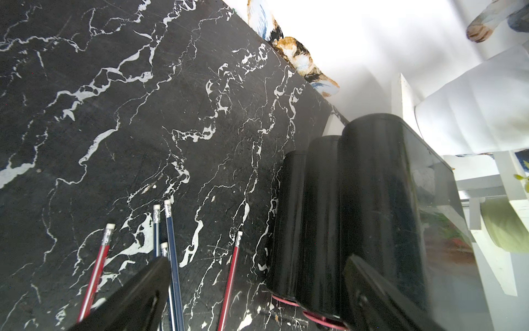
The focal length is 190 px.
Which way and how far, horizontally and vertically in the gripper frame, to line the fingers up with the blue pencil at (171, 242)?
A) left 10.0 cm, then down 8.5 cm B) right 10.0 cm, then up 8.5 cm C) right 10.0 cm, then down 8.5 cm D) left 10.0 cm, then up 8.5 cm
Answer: A)
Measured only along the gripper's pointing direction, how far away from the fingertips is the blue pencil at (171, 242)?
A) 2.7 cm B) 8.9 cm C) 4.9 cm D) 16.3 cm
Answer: B)
